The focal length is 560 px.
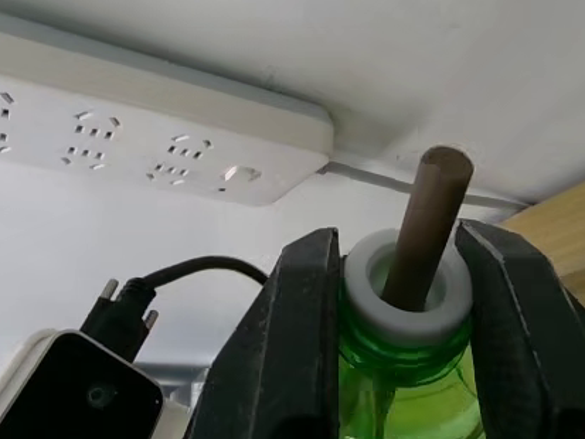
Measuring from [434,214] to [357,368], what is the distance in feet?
0.091

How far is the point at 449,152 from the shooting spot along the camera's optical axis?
7.5 cm

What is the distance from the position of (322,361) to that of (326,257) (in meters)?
0.022

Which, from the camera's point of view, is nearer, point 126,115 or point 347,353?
point 347,353

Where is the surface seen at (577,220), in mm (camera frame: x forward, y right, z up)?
(337, 182, -1)

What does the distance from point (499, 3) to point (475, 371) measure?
17.9cm

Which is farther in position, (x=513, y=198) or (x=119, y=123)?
(x=513, y=198)

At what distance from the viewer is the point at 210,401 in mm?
65

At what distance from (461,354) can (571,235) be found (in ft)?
0.979

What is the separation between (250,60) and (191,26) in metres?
0.031

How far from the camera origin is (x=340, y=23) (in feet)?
0.745

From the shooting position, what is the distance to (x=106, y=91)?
0.228 metres

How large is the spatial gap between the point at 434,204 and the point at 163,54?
0.659ft

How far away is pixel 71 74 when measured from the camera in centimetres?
22.3

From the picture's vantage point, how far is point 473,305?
84mm

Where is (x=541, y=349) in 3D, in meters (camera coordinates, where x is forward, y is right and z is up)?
(0.064, 0.030, -0.015)

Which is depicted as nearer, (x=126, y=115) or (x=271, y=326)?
(x=271, y=326)

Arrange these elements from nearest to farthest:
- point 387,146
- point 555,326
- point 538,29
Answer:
point 555,326 < point 538,29 < point 387,146

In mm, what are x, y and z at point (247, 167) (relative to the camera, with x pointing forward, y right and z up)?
(284, -22, 27)

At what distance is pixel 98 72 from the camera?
227 millimetres

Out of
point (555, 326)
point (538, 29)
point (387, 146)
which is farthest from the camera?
point (387, 146)

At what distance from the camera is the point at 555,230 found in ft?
1.156

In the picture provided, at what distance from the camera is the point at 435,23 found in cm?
22.5
